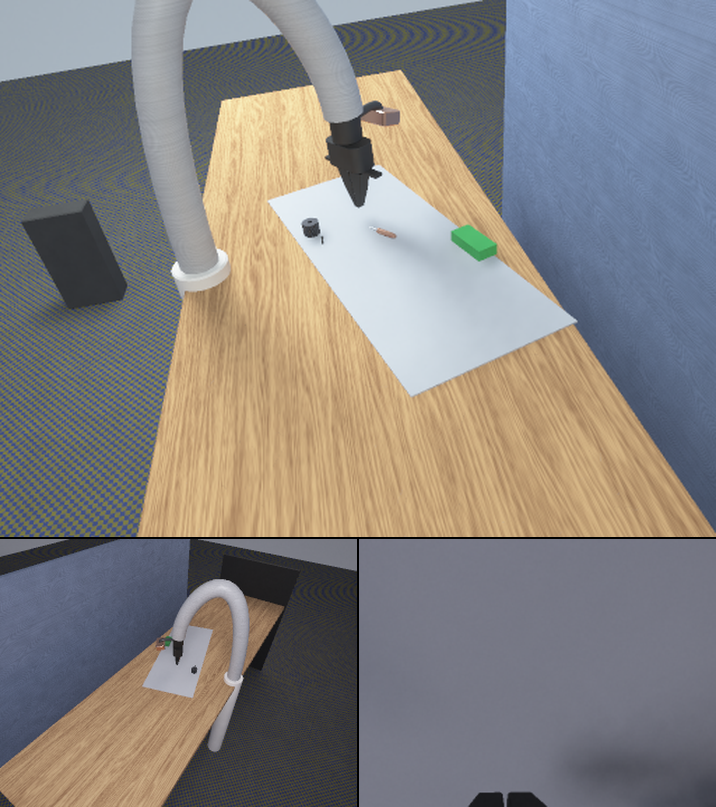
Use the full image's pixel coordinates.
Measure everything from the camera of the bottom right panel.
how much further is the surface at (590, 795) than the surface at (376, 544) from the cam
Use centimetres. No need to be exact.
3

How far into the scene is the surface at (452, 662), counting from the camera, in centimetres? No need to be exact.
15

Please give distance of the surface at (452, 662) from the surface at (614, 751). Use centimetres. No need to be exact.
5

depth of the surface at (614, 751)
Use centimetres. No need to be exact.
16

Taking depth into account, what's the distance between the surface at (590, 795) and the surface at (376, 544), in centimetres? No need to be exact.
8

